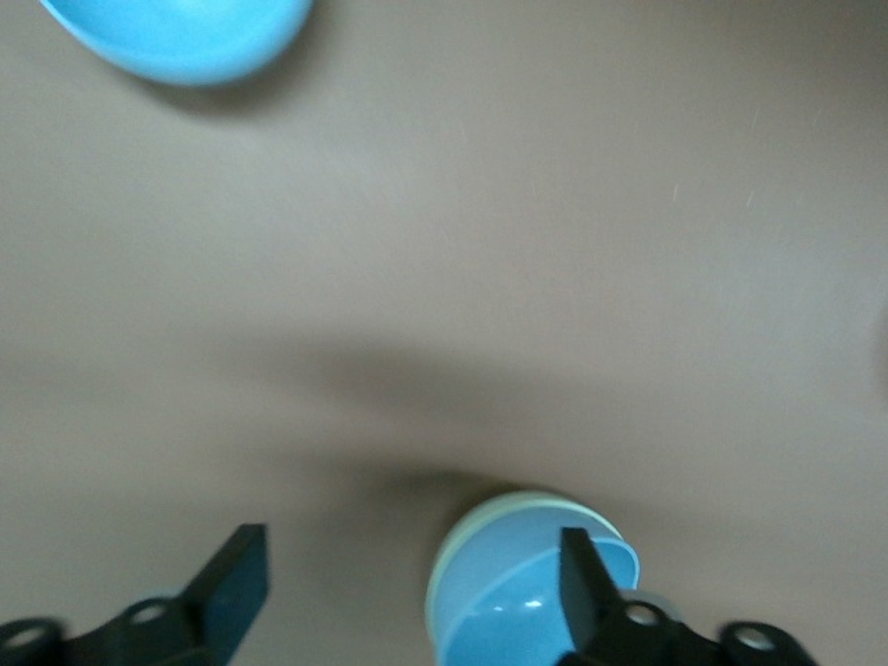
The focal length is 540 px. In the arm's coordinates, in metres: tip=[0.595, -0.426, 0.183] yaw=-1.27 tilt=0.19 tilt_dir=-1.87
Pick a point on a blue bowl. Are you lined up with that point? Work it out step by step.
Blue bowl: at (181, 42)
Spot straight below the gripper: (385, 378)
Offset right in the image ≈ -0.103 m
Offset up in the image ≈ 0.197 m
Image right, in the arm's axes = (cos(yaw), sin(yaw)) = (cos(-1.27), sin(-1.27)) = (0.296, -0.955)
Image up, in the arm's axes = (-sin(yaw), cos(yaw)) = (0.955, 0.296)
Move = offset right * image right + offset up * image up = -0.103 * (0.296, -0.955) + 0.197 * (0.955, 0.296) = (0.158, 0.157) m
Target = tip + move = (0.595, -0.426) + (0.158, 0.157) = (0.753, -0.269) m
Length of the move = sqrt(0.158^2 + 0.157^2) = 0.223 m
Lined up (within 0.02 m)? 0.223 >= 0.02, so no
